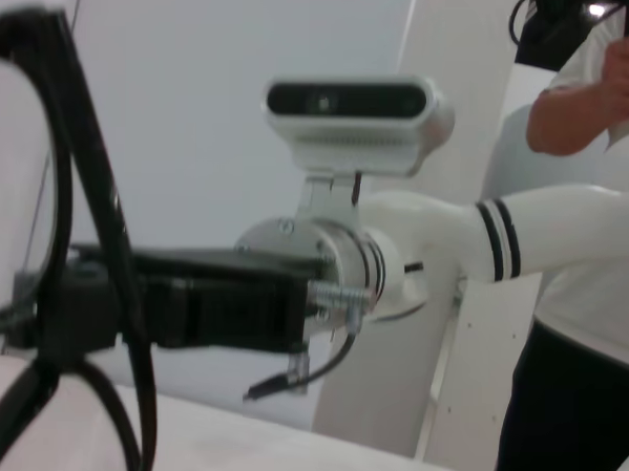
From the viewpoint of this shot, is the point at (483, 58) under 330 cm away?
yes
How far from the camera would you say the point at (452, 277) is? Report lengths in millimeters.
1781 mm
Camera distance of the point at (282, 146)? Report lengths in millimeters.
759 mm
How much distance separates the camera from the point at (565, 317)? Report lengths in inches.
39.4 in
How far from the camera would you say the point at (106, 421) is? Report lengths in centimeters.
65.5 cm
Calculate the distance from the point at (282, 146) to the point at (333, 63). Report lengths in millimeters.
113 mm
